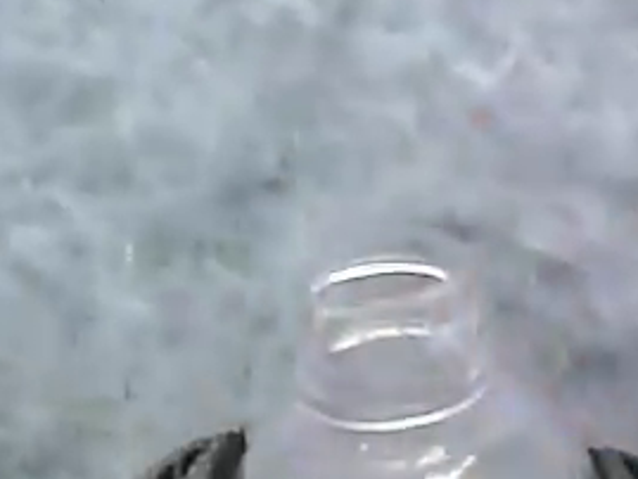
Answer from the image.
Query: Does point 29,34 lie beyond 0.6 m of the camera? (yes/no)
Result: No.
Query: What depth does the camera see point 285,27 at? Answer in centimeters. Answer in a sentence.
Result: From where the picture was taken, point 285,27 is about 25.8 cm away.
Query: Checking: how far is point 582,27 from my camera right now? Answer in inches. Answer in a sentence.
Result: The distance from the camera to point 582,27 is 10.3 in.
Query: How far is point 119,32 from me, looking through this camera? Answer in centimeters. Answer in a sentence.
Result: Looking through the camera, point 119,32 is about 25.7 cm away.
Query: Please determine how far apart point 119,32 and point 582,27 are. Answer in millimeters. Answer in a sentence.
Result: The actual distance between point 119,32 and point 582,27 is close to 110 mm.
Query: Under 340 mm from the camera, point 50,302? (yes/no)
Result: Yes.
